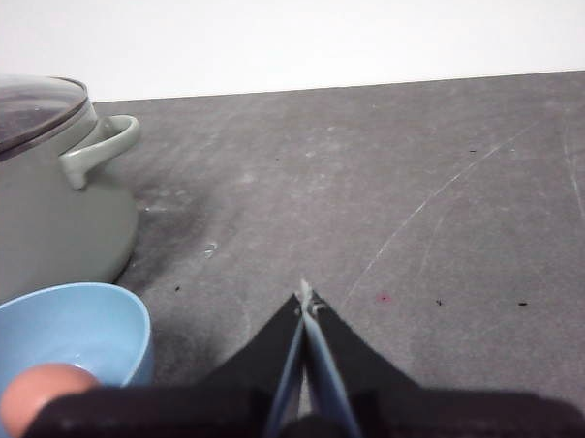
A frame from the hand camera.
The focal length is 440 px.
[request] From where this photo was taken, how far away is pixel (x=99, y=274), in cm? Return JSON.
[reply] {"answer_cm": 31.5}
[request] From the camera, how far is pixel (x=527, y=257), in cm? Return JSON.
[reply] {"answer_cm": 32.1}
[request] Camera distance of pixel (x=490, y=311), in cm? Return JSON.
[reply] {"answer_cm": 28.4}
